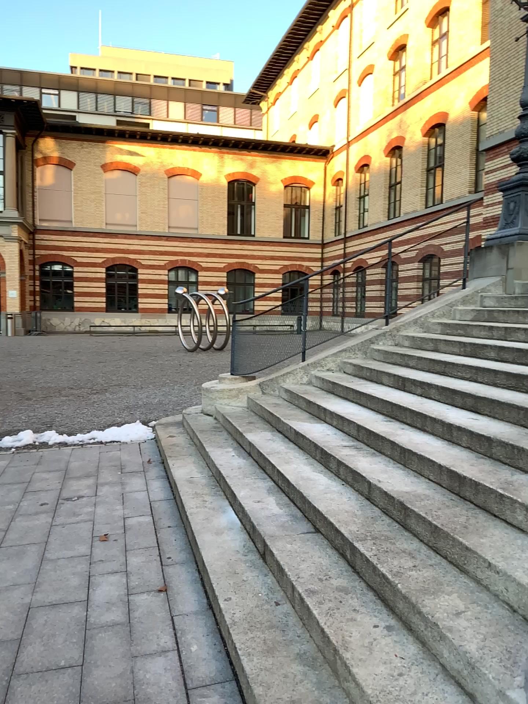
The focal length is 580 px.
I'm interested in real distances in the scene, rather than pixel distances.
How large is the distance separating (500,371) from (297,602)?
2.53m

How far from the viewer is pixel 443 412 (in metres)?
4.01

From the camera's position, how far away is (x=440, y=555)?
2703mm

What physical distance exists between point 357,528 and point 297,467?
1.16 meters

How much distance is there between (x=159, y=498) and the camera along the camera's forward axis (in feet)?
15.5

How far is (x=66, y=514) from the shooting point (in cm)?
444

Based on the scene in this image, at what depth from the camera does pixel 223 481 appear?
4.62 metres

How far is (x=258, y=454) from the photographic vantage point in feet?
16.1

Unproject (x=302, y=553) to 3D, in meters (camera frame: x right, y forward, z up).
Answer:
(0.21, 3.08, -1.10)

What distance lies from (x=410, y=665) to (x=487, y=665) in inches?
12.6

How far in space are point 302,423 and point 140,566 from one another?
6.20 feet

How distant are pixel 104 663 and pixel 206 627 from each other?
0.50 metres

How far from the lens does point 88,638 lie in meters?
2.83

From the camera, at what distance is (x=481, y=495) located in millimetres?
2955

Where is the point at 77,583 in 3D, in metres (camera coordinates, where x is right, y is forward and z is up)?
(-1.08, 3.38, -1.38)

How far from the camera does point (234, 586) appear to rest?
303cm

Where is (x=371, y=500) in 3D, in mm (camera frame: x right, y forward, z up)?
(645, 3473, -929)
